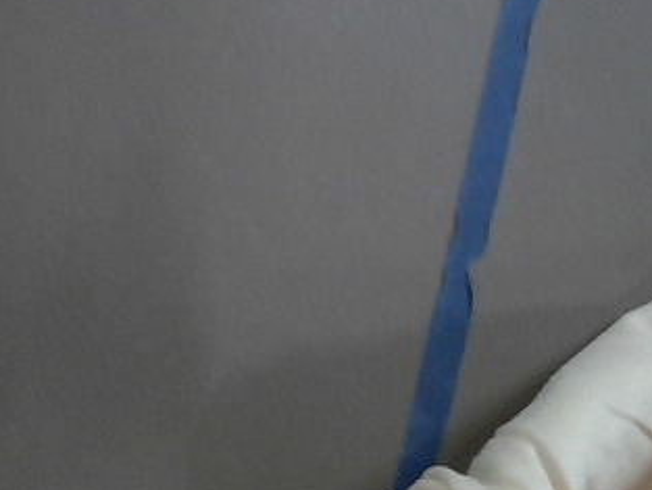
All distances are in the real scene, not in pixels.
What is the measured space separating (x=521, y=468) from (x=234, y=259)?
0.072 meters

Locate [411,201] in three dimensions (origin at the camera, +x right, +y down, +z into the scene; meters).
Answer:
(0.019, -0.010, 0.212)

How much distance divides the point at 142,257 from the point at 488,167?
0.082 meters

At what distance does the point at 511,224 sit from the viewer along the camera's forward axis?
222 mm

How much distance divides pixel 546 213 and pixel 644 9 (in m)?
0.061

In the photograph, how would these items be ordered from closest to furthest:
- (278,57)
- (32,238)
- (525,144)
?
1. (32,238)
2. (278,57)
3. (525,144)

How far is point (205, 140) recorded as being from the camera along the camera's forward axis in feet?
0.638

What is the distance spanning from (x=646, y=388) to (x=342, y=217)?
0.077 metres

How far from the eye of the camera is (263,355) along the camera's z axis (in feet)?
0.646

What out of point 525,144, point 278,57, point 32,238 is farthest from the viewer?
point 525,144

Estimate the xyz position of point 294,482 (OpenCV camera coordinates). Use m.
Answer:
(-0.006, 0.048, 0.198)

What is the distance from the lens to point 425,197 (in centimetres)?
21.4

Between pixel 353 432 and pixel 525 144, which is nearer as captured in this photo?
pixel 353 432

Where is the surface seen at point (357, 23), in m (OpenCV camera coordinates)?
(0.007, -0.048, 0.209)

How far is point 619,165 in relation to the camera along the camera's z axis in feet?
0.774

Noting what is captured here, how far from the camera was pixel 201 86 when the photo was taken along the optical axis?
19.5 centimetres

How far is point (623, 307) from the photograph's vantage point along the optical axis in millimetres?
234

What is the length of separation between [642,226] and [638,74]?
3.8 cm

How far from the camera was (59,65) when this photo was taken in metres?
0.184

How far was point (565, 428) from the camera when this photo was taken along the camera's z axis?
0.203m

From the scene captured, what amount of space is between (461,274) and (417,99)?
40 mm

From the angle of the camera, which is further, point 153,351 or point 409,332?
point 409,332

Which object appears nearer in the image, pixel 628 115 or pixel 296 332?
pixel 296 332
